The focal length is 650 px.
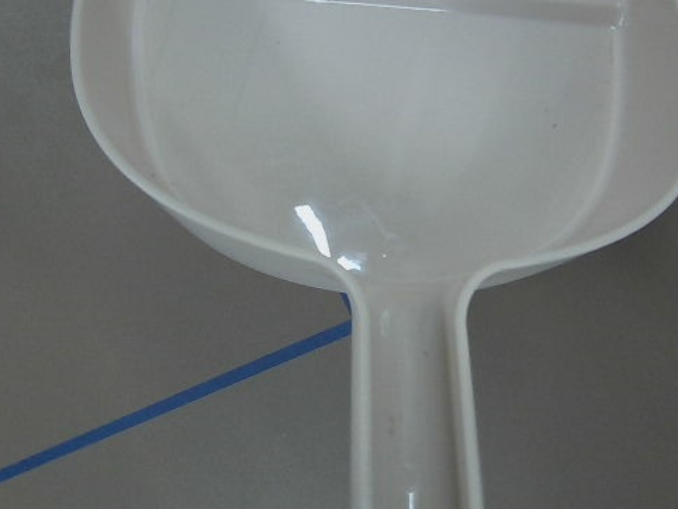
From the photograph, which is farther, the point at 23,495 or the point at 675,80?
the point at 23,495

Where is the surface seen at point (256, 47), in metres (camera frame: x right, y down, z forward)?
(-0.032, -0.082, 0.256)

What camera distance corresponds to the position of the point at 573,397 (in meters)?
0.438

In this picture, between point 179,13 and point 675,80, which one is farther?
point 179,13

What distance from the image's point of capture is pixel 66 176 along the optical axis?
1.575ft

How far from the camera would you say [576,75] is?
0.841 ft

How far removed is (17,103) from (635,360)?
18.26 inches

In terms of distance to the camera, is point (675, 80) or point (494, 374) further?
point (494, 374)

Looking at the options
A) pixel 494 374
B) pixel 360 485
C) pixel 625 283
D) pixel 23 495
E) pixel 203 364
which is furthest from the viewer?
pixel 23 495

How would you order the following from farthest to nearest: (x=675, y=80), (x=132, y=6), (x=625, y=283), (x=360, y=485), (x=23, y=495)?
(x=23, y=495), (x=625, y=283), (x=132, y=6), (x=675, y=80), (x=360, y=485)

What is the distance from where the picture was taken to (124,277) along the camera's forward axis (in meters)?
0.488

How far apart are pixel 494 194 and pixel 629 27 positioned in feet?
0.296

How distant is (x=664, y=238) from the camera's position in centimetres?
40.5

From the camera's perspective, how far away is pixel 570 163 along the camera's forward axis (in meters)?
0.245

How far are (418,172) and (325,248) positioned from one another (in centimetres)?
4.7

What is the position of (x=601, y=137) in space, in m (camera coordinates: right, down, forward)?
(0.101, -0.045, 0.245)

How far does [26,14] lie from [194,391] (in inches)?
11.56

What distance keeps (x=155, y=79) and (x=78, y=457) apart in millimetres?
385

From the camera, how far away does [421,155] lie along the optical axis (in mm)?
250

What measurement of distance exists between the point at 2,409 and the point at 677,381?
0.501m

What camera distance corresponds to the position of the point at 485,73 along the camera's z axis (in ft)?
0.846

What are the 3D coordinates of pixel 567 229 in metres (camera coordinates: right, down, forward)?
(0.082, -0.009, 0.231)

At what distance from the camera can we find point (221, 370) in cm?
48.7
